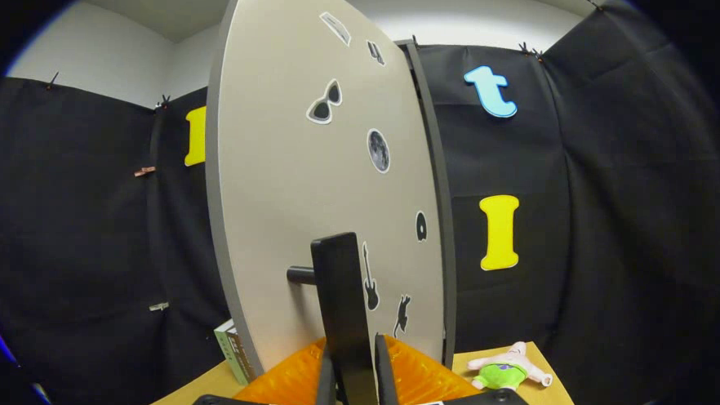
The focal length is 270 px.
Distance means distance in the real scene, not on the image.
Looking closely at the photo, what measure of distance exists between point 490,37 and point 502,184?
78.5cm

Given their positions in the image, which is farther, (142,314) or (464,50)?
(464,50)

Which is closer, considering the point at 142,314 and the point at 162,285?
the point at 142,314

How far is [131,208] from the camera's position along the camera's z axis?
0.793 metres

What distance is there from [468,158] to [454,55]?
50.4 centimetres

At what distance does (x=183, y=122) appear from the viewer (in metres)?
0.916

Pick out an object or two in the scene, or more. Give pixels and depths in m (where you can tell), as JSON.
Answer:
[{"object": "wooden desk", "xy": [553, 400]}, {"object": "small plush toy", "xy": [509, 371], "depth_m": 0.347}, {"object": "cabinet door", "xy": [308, 188]}]

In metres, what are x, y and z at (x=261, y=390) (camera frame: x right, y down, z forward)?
(-0.037, 0.081, 0.072)

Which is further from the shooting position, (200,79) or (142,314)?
(200,79)

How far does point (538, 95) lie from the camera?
824 millimetres

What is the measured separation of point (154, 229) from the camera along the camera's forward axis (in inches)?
34.31

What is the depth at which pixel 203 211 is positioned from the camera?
0.884 m

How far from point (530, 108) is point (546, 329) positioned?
3.333 ft

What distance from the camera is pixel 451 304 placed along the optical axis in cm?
31.9

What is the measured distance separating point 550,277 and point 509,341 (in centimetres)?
33.2

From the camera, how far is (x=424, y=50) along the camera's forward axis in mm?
888

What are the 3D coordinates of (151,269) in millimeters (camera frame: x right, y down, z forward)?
(-854, 294, 817)

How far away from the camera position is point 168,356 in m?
0.721
